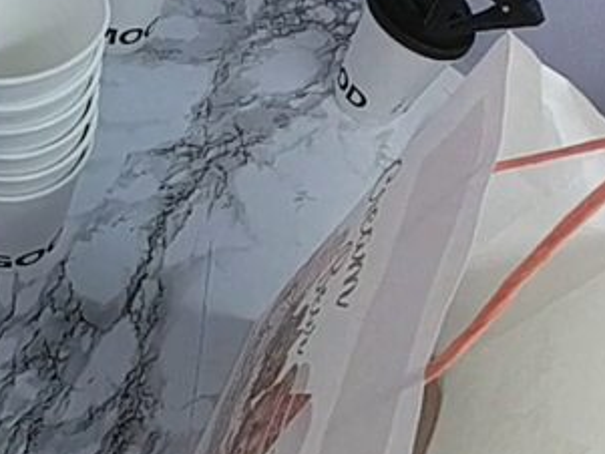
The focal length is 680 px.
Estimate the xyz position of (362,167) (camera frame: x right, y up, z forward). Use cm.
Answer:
(4.8, 4.7, 54.3)

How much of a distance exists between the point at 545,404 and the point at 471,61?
490mm

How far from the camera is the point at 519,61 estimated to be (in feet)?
0.732

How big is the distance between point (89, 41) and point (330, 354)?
0.547 feet

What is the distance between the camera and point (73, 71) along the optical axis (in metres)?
0.253

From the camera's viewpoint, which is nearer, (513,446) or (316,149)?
(513,446)

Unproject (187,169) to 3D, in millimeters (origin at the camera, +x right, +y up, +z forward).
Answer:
(-82, 41, 482)

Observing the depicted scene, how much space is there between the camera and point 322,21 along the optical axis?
622 mm

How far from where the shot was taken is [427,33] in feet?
1.565

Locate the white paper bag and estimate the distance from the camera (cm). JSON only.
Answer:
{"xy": [521, 438], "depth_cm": 28.3}

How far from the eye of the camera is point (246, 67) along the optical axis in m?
0.554

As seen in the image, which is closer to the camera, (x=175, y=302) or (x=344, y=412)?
(x=344, y=412)

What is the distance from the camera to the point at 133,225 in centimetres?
44.3

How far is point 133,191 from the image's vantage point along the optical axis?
0.456 metres

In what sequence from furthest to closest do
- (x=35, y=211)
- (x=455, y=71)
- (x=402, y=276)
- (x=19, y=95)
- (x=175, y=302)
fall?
(x=455, y=71) > (x=175, y=302) > (x=35, y=211) > (x=19, y=95) > (x=402, y=276)

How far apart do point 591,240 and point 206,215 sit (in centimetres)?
27.2

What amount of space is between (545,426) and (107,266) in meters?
0.282

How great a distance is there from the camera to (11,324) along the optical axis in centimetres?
37.9
